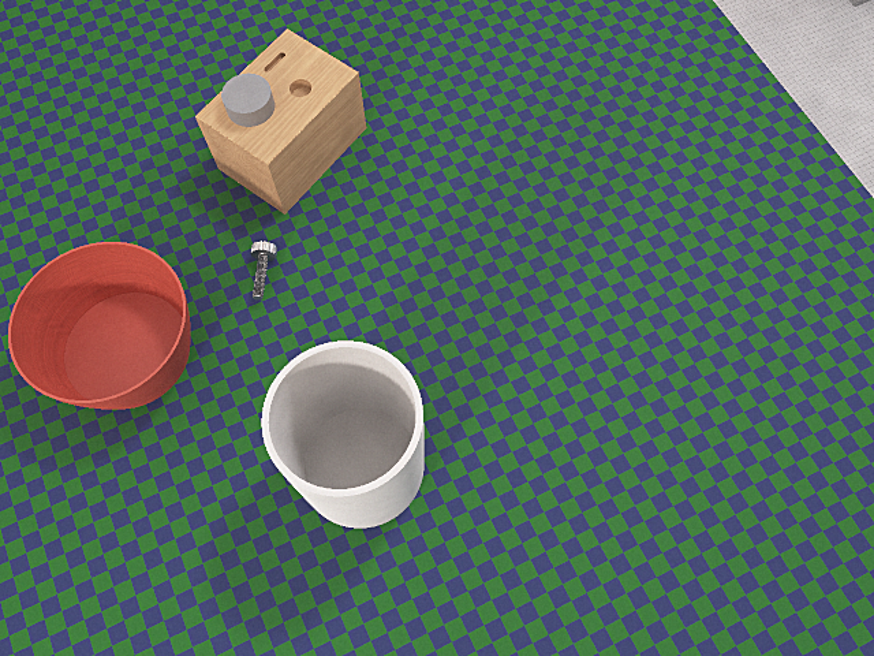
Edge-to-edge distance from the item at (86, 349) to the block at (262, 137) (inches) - 3.8 in
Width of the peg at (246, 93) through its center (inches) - 1.4 in
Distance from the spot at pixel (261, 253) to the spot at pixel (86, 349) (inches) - 5.6 in
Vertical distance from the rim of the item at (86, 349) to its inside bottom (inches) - 2.1 in
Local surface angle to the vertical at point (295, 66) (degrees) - 90 deg
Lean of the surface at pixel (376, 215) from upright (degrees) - 90 deg
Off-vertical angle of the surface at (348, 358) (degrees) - 0 deg
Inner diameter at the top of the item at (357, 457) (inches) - 3.2 in
